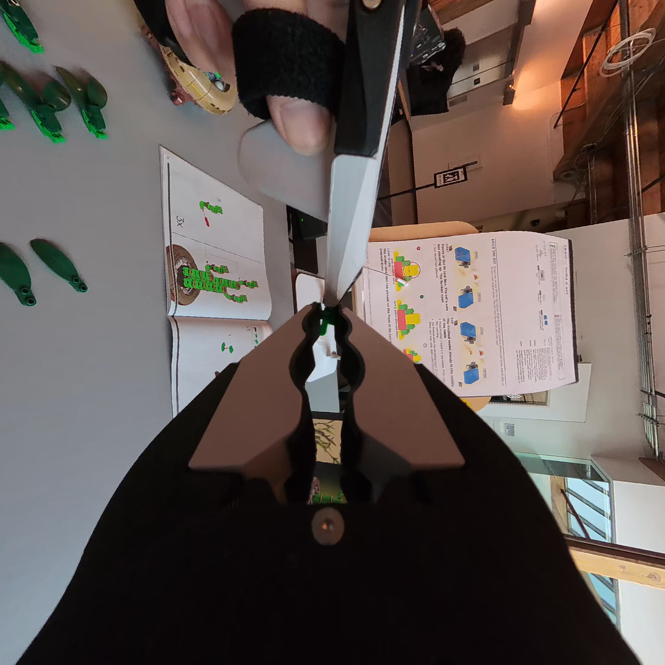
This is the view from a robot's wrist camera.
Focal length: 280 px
the grey table @ (90, 395) distance to camera: 24.9 cm
the poster board @ (467, 313) range from camera: 48.9 cm
the surface at (111, 420) vs the surface at (199, 481) farther: The surface at (111, 420)
the surface at (630, 378) farther than the surface at (207, 86) by: 317.3 cm
distance between the surface at (138, 425) and the poster board @ (467, 313): 49.6 cm
3D distance between the grey table @ (90, 395) and the surface at (199, 481): 26.5 cm
depth reading for the surface at (95, 121): 25.4 cm
